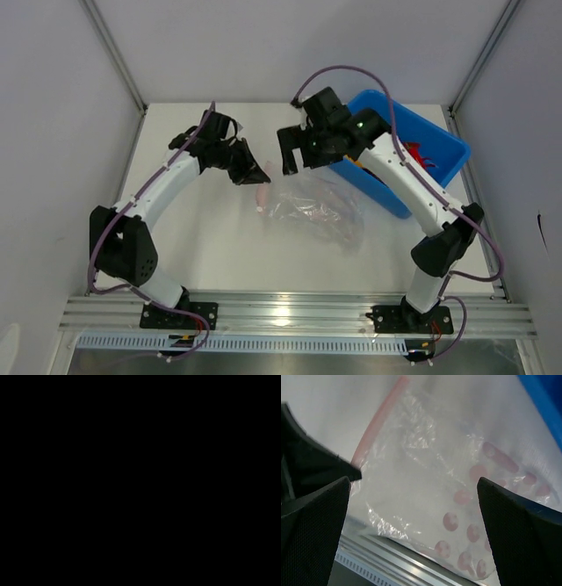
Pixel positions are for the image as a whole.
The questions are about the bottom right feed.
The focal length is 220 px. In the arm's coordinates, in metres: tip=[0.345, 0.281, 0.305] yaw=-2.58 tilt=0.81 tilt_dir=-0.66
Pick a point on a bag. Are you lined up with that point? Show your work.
Bag: at (444, 489)
Spot straight below the gripper: (465, 443)
Error right in the image ≈ -0.041 m
Error up in the image ≈ -0.101 m
Image right, in the arm's axes = (cos(yaw), sin(yaw)) = (cos(-2.58), sin(-2.58)) = (-0.846, -0.533)
Image up, in the arm's axes = (-sin(yaw), cos(yaw)) = (0.533, -0.846)
Move = error right × image right + error up × image up = -0.041 × (-0.846, -0.533) + (-0.101) × (0.533, -0.846) = (-0.019, 0.107) m
New position = tip + move = (0.345, 0.281) + (-0.019, 0.107) = (0.326, 0.388) m
Length of the move = √((-0.019)² + 0.107²) = 0.109 m
Lined up (within 0.02 m)? 0.109 ≥ 0.02, so no
